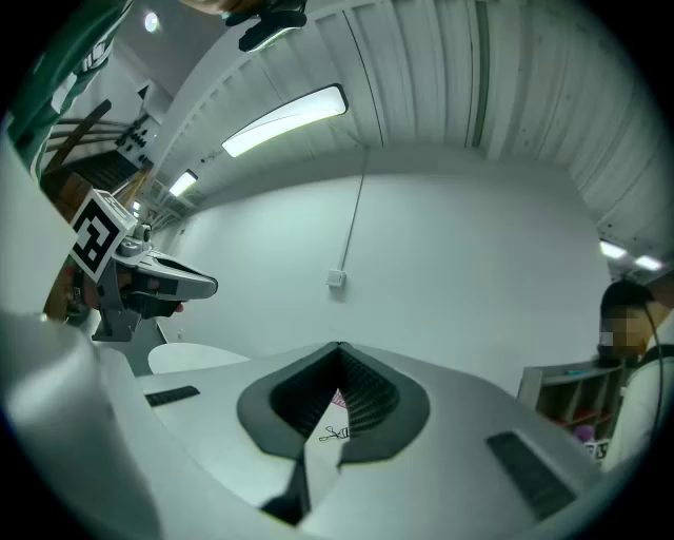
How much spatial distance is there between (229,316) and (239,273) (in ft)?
1.182

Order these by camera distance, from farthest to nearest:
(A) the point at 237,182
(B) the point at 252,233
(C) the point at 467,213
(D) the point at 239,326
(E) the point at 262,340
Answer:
(A) the point at 237,182 → (B) the point at 252,233 → (D) the point at 239,326 → (E) the point at 262,340 → (C) the point at 467,213

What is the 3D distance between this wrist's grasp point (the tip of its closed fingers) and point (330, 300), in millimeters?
736

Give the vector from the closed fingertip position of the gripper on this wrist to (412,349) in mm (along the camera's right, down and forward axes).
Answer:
(330, 305, 501)

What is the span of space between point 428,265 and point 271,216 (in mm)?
1275

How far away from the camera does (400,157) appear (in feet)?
3.429

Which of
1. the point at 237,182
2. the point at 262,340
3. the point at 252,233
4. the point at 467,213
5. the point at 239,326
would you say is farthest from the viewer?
the point at 237,182

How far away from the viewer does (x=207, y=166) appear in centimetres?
170.1

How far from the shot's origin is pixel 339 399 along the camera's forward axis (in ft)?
1.844

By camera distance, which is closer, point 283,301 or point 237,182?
point 283,301

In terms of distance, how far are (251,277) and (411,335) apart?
1.125 meters

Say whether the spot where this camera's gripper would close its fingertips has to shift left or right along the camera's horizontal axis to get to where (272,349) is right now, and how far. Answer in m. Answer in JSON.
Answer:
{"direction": "left", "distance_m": 0.382}

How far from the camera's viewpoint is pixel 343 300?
80.6cm

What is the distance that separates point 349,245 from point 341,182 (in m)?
0.576

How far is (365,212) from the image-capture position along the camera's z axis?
0.960m

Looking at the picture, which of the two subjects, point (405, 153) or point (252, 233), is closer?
point (405, 153)

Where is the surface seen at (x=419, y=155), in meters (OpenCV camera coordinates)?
(0.628, -0.858, 0.992)

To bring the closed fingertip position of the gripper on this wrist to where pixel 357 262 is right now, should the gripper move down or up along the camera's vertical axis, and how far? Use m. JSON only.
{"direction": "up", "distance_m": 0.081}

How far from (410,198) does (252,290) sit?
48.75 inches

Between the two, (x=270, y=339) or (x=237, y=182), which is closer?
(x=270, y=339)

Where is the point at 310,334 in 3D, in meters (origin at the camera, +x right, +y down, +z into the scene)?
(-0.147, 0.359, 0.799)

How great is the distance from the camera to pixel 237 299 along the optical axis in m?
1.104

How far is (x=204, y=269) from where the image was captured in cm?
149.0

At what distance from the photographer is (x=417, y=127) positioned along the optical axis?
0.922 meters

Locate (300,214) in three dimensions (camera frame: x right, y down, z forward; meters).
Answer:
(-0.287, -0.407, 1.175)

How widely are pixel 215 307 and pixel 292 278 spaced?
87.2cm

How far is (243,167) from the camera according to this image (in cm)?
169.9
